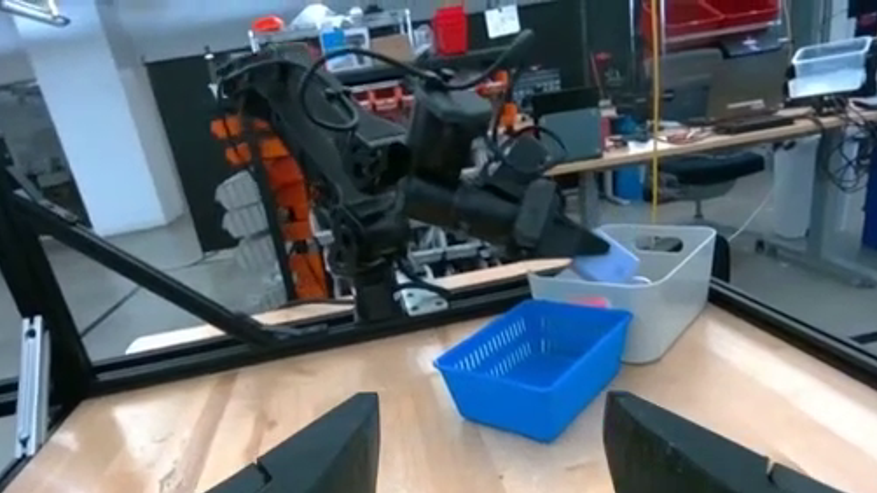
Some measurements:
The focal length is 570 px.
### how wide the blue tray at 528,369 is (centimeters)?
It measures about 16.9 centimeters.

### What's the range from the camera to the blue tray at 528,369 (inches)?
About 21.4 inches.

